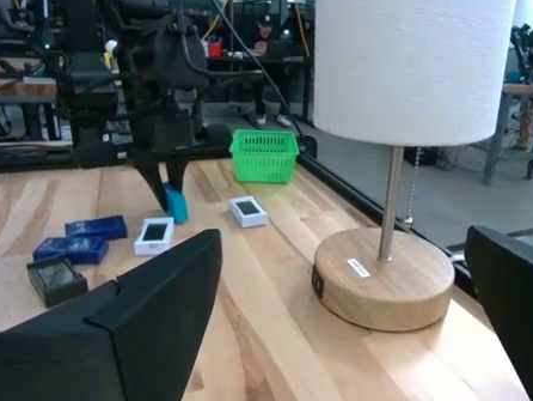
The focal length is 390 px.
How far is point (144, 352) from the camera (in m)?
0.07
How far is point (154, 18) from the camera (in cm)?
45.6
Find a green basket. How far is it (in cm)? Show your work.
Pixel: (259, 156)
Edge pixels: (233, 155), (295, 157)
Apparent size = sqrt((295 - 233)^2 + (157 - 155)^2) = 62 px
True size ≈ 10.1 cm
Distance from the camera = focal length * true size / apparent size = 390 * 10.1 / 62 = 63.5 cm
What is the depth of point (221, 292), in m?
0.38
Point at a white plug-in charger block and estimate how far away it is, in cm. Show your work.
Pixel: (155, 237)
Edge pixels: (139, 237), (172, 237)
Apparent size = 172 - 139 = 33 px
True size ≈ 3.7 cm
Distance from the camera = focal length * true size / apparent size = 390 * 3.7 / 33 = 43.7 cm
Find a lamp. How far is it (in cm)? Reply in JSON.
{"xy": [412, 25], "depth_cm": 25.2}
